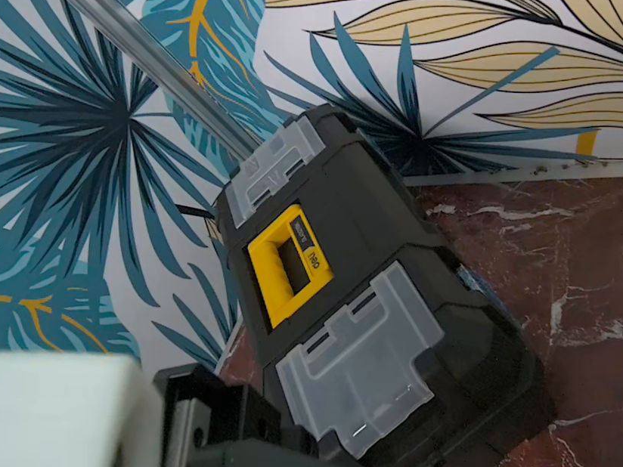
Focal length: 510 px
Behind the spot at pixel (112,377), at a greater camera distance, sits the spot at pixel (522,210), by 49.9 centimetres.
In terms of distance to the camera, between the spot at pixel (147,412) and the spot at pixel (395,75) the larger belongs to the spot at pixel (395,75).
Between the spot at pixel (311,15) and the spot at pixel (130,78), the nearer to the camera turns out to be the spot at pixel (311,15).
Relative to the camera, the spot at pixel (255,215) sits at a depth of 57.2 centimetres.
